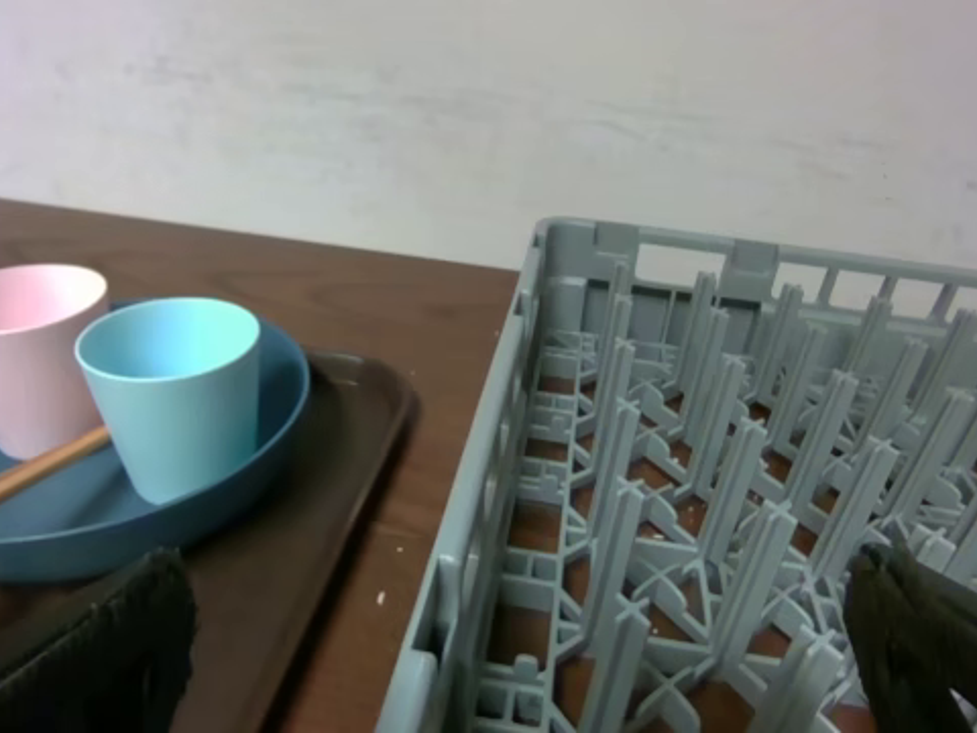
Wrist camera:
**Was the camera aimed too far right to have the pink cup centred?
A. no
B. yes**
B. yes

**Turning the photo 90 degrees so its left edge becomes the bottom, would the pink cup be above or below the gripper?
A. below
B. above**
A. below

